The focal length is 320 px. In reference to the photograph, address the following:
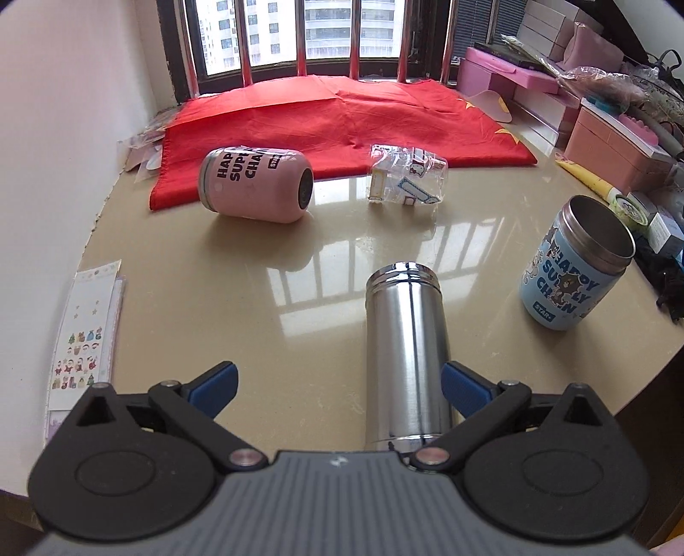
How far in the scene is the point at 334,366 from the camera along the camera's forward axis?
0.256 m

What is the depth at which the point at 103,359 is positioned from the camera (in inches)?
9.63

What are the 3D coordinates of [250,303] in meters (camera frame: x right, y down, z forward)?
(-0.085, 0.017, 0.293)

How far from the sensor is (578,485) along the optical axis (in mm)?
39

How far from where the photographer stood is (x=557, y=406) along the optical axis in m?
0.069

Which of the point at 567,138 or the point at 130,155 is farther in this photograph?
the point at 567,138

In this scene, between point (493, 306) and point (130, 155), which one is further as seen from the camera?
point (130, 155)

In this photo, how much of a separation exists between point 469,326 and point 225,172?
0.288 meters

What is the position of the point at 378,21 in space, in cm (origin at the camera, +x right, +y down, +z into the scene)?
(9.5, -66.4, 60.0)

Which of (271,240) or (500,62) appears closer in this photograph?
(271,240)

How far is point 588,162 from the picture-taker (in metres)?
0.455

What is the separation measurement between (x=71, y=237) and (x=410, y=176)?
445 millimetres

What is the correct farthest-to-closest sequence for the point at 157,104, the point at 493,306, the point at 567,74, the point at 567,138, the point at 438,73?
the point at 438,73 → the point at 157,104 → the point at 567,138 → the point at 567,74 → the point at 493,306

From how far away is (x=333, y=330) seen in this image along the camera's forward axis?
0.276 meters

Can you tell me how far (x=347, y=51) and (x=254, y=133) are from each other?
422 millimetres

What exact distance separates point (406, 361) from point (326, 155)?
35.3 centimetres

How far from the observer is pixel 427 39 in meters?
0.682

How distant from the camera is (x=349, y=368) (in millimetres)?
254

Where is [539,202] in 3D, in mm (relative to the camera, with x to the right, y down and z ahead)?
(300, -126, 405)

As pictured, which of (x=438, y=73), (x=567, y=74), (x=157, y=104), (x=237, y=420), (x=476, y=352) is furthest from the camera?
(x=438, y=73)

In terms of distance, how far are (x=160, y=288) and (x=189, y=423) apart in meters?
0.282

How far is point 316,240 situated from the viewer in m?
0.345

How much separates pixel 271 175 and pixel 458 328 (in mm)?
231
